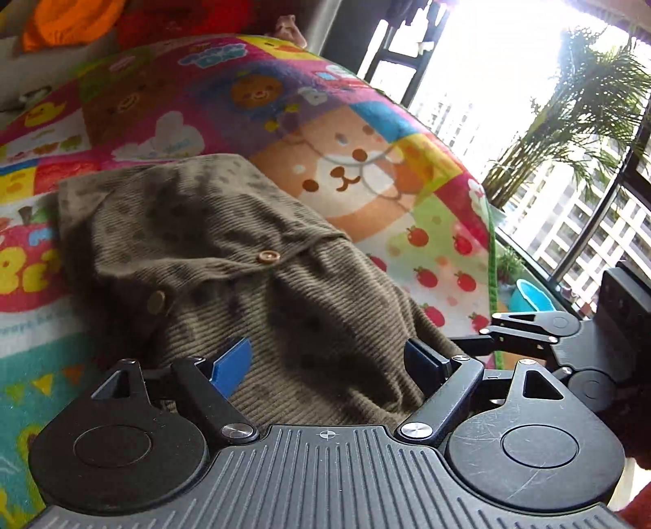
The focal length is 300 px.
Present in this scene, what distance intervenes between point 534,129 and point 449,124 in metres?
1.000

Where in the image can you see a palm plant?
(582,102)

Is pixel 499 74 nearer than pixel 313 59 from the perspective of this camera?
No

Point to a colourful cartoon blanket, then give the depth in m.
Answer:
[366, 171], 0.405 m

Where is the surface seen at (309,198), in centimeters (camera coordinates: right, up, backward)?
(-2.3, 9.1, -38.2)

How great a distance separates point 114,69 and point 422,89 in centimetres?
268.0

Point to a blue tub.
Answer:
[529,295]

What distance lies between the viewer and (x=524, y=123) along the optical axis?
1.510 meters

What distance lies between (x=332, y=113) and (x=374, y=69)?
10.047 feet

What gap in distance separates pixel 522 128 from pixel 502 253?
2.782 feet

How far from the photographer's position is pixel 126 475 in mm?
41

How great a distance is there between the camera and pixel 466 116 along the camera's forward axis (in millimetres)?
2132

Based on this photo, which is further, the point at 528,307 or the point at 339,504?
the point at 528,307

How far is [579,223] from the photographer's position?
155.2cm

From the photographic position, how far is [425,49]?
2.123 meters

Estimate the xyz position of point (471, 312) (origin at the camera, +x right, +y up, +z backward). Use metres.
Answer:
(0.161, -0.047, -0.316)

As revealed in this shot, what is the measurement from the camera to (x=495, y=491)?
41mm

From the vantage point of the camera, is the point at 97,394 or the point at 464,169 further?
the point at 464,169

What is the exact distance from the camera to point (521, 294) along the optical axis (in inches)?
56.14

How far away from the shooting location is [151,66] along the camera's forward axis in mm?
437
